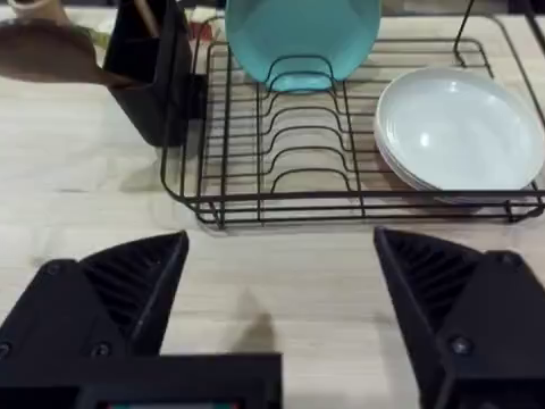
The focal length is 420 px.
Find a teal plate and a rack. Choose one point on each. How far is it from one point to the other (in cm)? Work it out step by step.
Teal plate: at (299, 35), depth ≈ 50.5 cm
Rack: at (361, 170), depth ≈ 47.6 cm
Gap in the image plane ≈ 18.0 cm
Depth gap = 50.5 - 47.6 = 2.9 cm
Total distance = √(gap in the image plane² + depth gap²) = √(18.0² + 2.9²) = 18.2 cm
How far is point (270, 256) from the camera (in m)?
0.431
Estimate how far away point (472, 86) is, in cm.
47.9
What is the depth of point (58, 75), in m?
0.314
